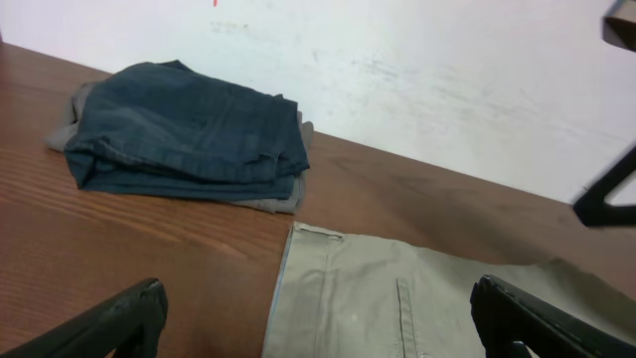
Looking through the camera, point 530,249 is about 48.1 cm away.
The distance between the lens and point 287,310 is 27.8 cm.
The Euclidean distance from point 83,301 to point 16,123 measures 28.6 cm.
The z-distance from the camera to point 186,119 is 41.3 cm.
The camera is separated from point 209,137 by 39.5 cm.
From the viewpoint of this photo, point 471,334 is 31.2 cm away.
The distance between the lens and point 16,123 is 38.2 cm.
